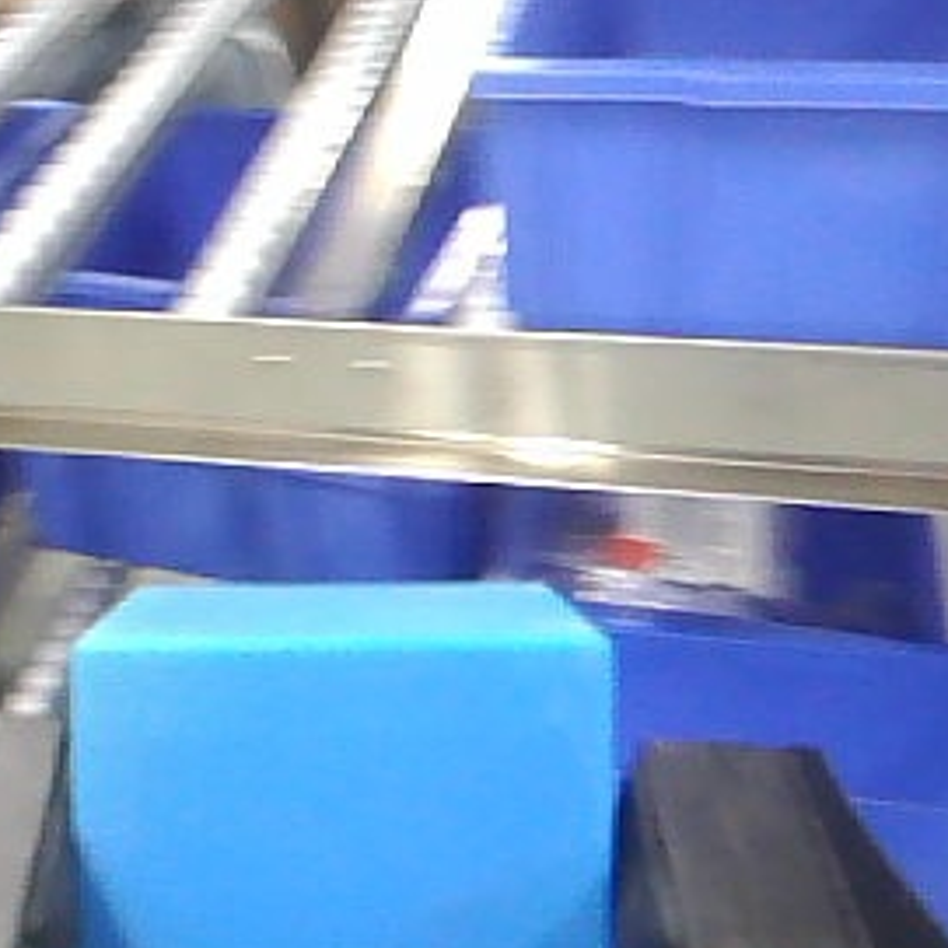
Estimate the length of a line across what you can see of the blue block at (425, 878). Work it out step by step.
True size: about 3.4 cm
Endpoints: (85, 878), (610, 878)
Size in the image = 610 - 85 = 525 px
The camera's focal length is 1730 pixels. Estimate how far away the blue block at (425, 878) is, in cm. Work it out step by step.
Distance = focal length * true size / size in the image = 1730 * 3.4 / 525 = 11.2 cm
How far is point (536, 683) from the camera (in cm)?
11.0
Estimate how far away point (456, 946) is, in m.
0.114
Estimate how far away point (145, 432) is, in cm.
95.6
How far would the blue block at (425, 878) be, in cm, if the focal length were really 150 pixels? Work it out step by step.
Distance = focal length * true size / size in the image = 150 * 3.4 / 525 = 1.0 cm
